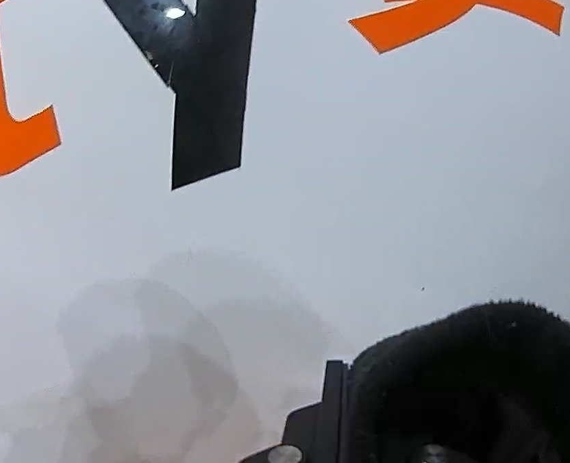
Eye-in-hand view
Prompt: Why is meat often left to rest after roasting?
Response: Resting lets the juices settle back through the meat, so less runs out when it is carved.

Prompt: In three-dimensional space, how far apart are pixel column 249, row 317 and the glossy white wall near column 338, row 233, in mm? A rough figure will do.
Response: 186

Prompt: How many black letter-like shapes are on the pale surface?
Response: Just one.

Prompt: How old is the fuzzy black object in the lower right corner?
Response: The photo can't show how old it is, so I can't tell.

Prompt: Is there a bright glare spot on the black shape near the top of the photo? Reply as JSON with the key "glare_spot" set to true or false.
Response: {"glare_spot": true}

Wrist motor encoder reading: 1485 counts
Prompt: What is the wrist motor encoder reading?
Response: The wrist motor encoder reads 1485 counts.

